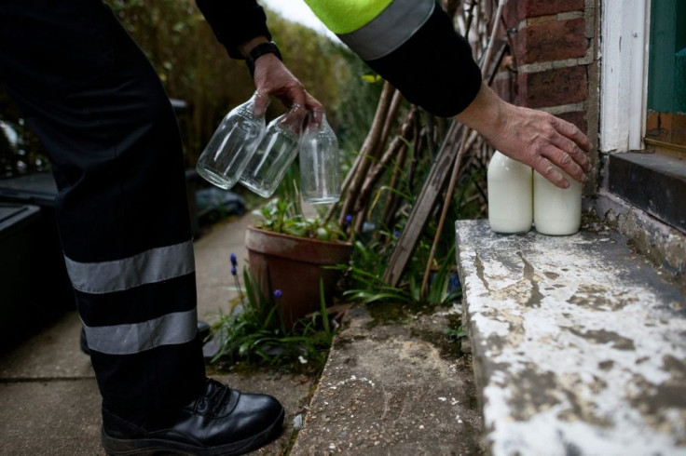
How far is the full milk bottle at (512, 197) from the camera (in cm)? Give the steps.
Opposite edges: (499, 152), (499, 233)
Real size ≈ 21.4 cm
Apparent size = 233 - 152 = 81 px
Focal length ≈ 530 px
Distance from the camera = focal length * real size / apparent size = 530 * 21.4 / 81 = 140.0 cm
